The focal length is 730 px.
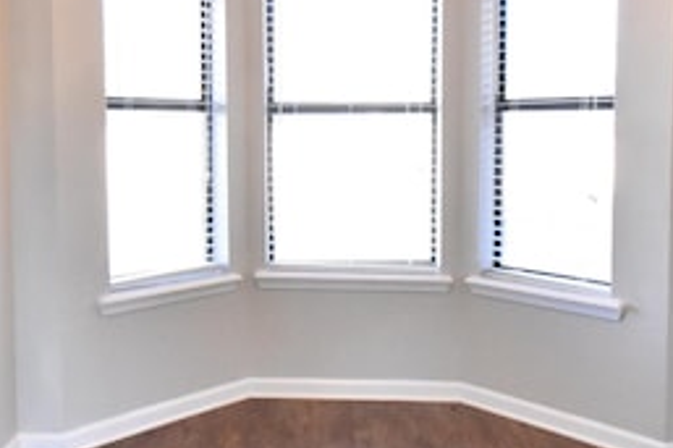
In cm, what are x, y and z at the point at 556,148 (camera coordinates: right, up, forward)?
(93, 33, 314)

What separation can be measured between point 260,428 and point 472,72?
1817 millimetres

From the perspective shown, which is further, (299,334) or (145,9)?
(299,334)

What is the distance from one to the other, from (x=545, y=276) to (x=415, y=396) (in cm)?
84

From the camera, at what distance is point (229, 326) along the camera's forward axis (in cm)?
341

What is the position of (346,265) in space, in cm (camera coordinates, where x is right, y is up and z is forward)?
(4, -19, 344)

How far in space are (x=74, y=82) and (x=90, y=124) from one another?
0.17 metres

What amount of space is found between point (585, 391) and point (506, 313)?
1.48 ft

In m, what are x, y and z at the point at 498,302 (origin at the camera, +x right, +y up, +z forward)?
(0.72, -0.34, 3.34)

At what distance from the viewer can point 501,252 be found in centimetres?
337

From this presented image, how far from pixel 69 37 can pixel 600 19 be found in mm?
2110

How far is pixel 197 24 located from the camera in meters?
3.17

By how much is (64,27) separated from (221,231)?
1.13m

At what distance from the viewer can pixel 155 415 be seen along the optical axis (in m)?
3.16

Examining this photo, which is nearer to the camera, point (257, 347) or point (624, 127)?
point (624, 127)

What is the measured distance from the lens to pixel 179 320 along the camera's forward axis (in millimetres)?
3206

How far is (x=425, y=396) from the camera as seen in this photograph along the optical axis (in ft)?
11.5

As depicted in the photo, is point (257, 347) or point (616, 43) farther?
point (257, 347)

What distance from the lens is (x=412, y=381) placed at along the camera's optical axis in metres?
3.51

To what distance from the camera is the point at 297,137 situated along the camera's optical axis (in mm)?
3377

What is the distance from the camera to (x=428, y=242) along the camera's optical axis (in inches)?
135
